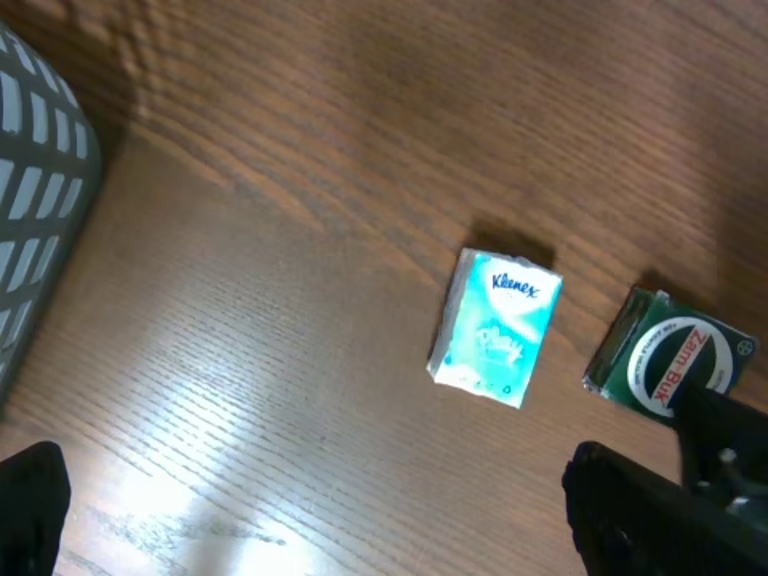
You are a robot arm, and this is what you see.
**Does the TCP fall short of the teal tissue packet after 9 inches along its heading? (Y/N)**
N

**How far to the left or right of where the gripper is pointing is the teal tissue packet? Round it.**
right 4 inches

